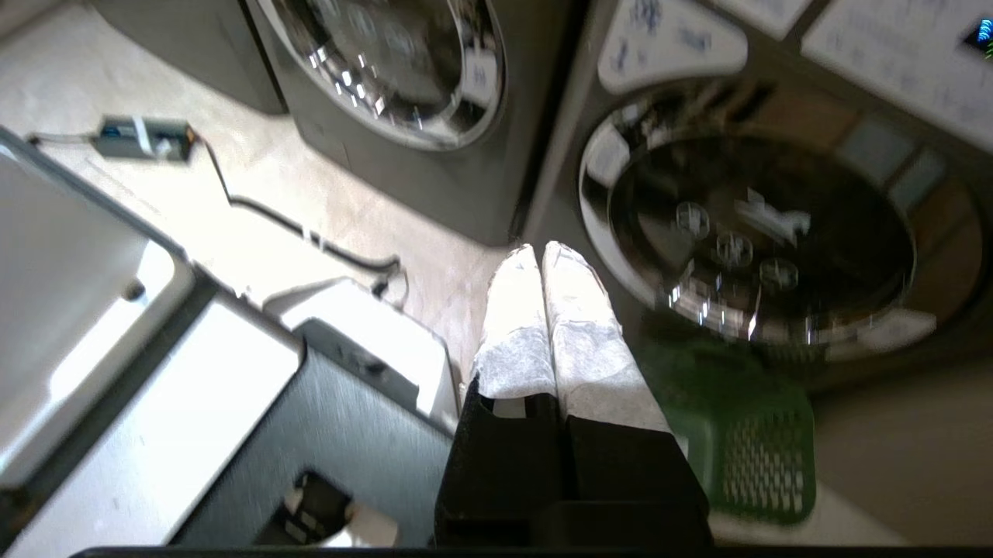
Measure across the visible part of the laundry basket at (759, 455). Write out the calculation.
Real size ≈ 35.4 cm
Endpoints: (703, 339), (793, 523)
Size in pixels = √((793 - 703)² + (523 - 339)²) = 205 px
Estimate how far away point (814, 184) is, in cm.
60.1
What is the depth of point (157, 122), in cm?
130.3
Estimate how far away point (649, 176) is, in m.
0.737
